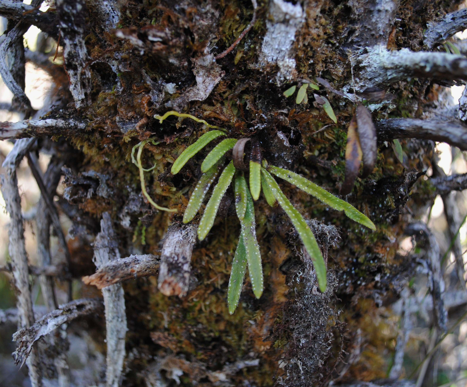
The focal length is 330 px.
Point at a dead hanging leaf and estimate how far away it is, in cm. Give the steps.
Position in the image: (351, 157)
Endpoints: (347, 194), (354, 114)
Size in the image = √((354 - 347)² + (194 - 114)²) = 80 px
True size ≈ 2.3 cm
Depth = focal length × true size / size in the image = 330 × 2.3 / 80 = 9.5 cm
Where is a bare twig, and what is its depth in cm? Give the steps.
Position in the image: (50, 211)
Endpoints: (29, 153), (70, 300)
Size in the image = √((70 - 29)² + (300 - 153)²) = 153 px
True size ≈ 7.1 cm
Depth = focal length × true size / size in the image = 330 × 7.1 / 153 = 15.3 cm
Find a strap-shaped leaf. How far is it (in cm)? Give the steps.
Position in the image: (300, 229)
Endpoints: (263, 168), (325, 289)
Size in the image = √((325 - 263)² + (289 - 168)²) = 136 px
True size ≈ 4.1 cm
Depth = focal length × true size / size in the image = 330 × 4.1 / 136 = 9.9 cm
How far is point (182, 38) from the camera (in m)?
0.099
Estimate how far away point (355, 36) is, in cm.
11.0
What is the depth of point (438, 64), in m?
0.090
